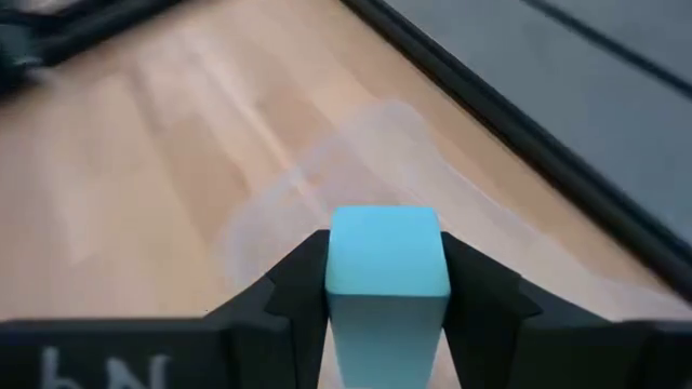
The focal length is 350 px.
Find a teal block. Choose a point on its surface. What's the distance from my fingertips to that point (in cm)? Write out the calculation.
Where the fingertips would meet: at (378, 249), depth: about 10.9 cm
Teal block: at (387, 259), depth: about 8.4 cm
Ahead = object depth - fingertip depth = 8.4 - 10.9 = -2.5 cm
Right of the fingertips: about 0.0 cm
Down from the fingertips: about -0.2 cm
Straight-line distance = sqrt(ahead^2 + right^2 + down^2) = sqrt((-2.5)^2 + 0.0^2 + (-0.2)^2) = 2.5 cm
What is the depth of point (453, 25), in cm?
35.1
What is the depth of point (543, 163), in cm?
25.4
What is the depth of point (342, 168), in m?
0.280
